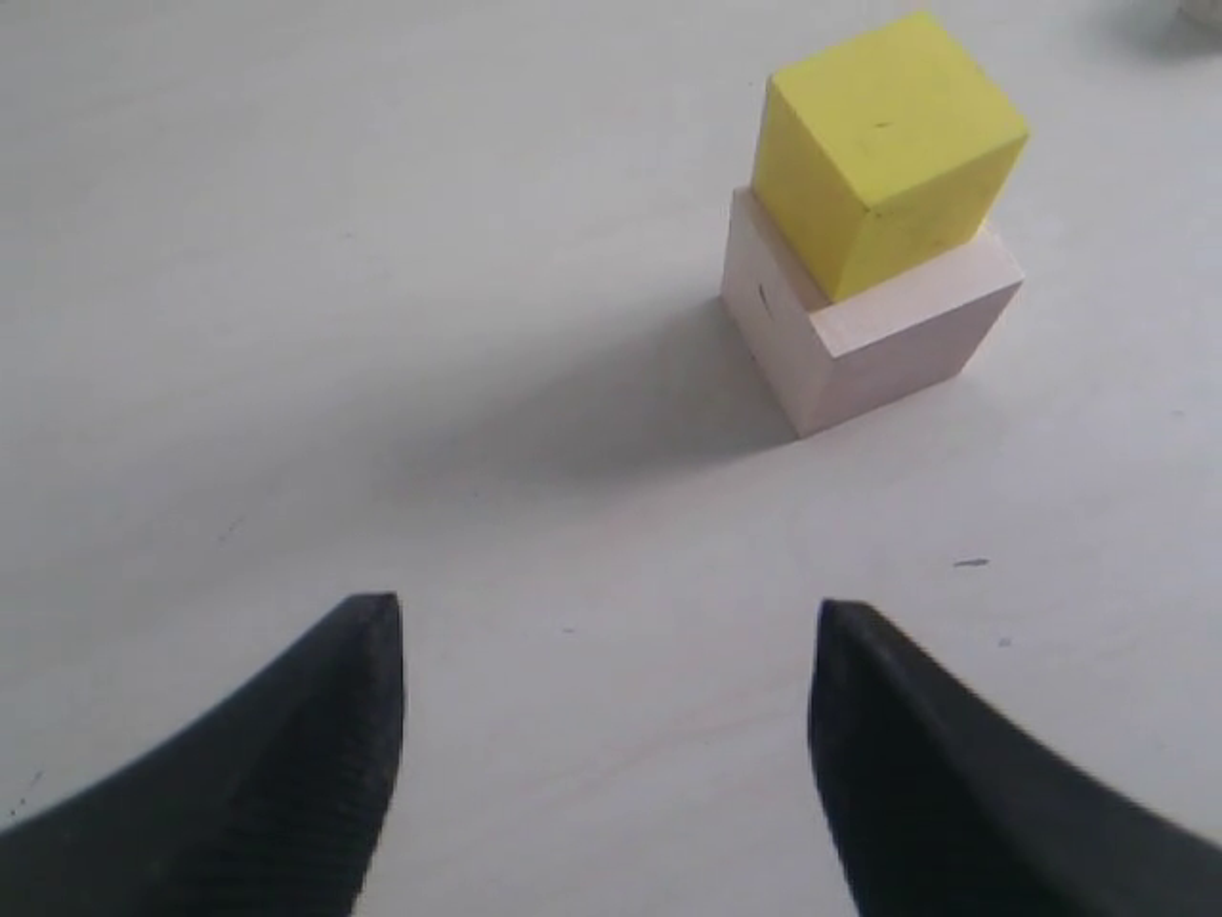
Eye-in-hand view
Q: To pick up the yellow cube at column 888, row 151, how wide is it across?
[A] 7in [B] 3in
A: B
